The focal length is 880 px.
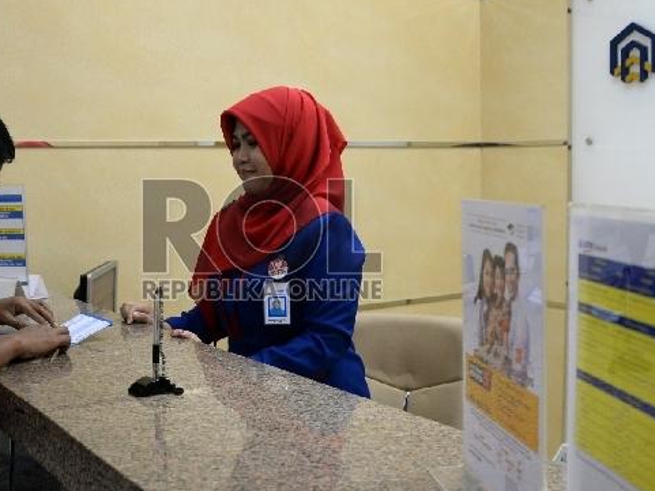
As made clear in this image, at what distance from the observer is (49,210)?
3.48 m

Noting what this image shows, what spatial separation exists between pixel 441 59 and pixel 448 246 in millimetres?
980

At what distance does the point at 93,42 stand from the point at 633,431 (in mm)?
3135

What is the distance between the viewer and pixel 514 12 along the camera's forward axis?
4563 millimetres

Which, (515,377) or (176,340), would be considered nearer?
(515,377)

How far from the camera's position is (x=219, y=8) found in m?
3.84

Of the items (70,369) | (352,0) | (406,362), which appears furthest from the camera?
(352,0)

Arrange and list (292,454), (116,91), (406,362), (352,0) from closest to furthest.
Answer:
(292,454) → (406,362) → (116,91) → (352,0)

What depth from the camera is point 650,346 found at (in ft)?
2.60

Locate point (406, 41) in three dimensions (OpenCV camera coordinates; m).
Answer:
(0.40, -1.03, 4.46)

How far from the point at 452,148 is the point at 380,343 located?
1.93 meters

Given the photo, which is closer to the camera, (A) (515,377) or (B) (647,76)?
(A) (515,377)

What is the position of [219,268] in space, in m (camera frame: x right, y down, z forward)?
(-0.31, 0.07, 2.50)

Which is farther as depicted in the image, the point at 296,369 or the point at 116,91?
the point at 116,91

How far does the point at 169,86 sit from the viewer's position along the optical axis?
147 inches

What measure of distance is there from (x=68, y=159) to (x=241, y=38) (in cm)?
97

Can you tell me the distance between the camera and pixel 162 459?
1.27 m

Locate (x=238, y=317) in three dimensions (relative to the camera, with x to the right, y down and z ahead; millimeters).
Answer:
(-248, 201, 2441)

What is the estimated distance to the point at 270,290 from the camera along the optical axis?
7.52ft

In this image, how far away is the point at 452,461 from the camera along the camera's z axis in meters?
1.24

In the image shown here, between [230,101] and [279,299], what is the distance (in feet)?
5.95

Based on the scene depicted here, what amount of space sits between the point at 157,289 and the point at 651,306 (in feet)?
3.67

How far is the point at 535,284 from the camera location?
0.92 meters
